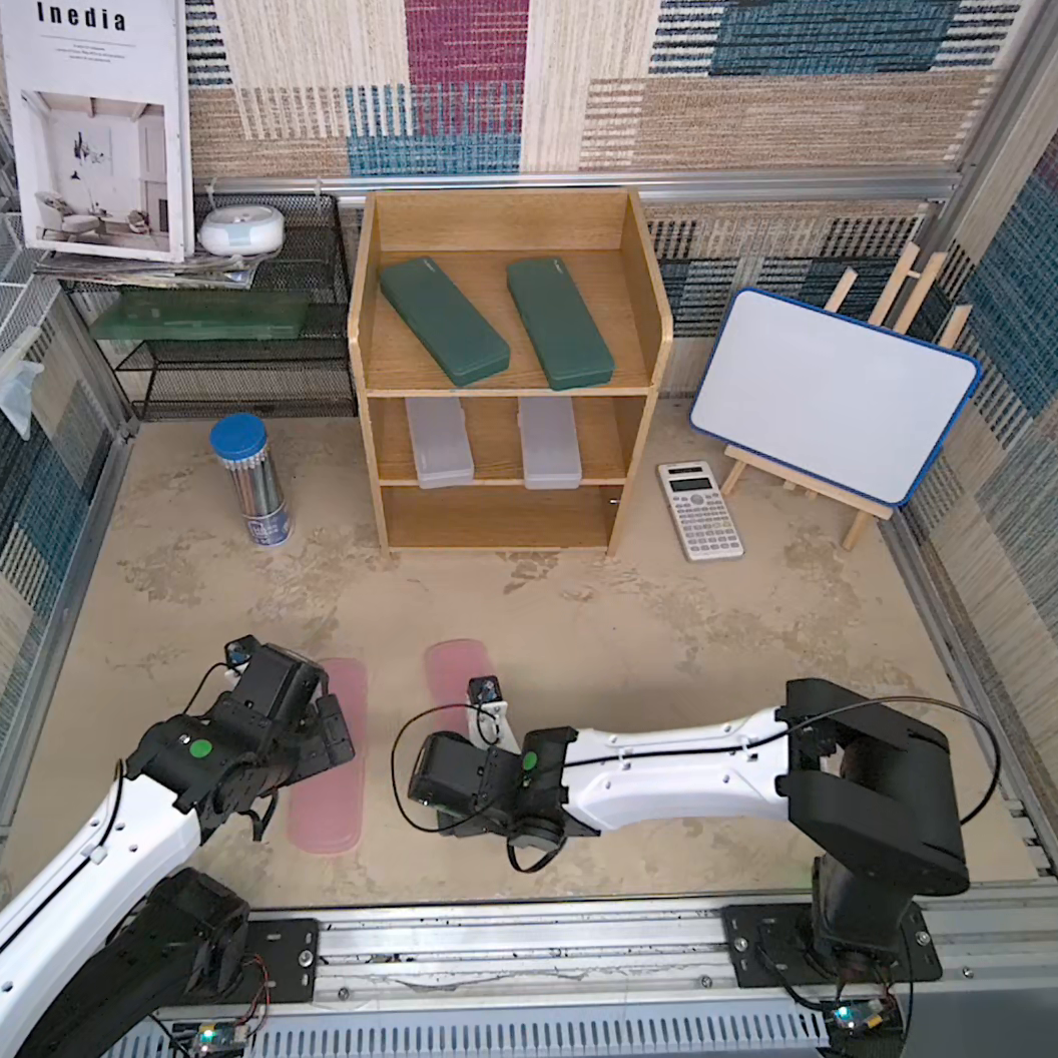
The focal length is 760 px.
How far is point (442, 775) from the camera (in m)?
0.64
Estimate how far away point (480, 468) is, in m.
0.92
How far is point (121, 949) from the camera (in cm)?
58.8
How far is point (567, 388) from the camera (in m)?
0.81
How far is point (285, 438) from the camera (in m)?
1.20
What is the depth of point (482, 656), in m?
0.97
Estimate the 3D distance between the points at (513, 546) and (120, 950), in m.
0.63
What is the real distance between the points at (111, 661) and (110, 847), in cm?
50.8
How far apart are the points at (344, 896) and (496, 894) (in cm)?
15.9
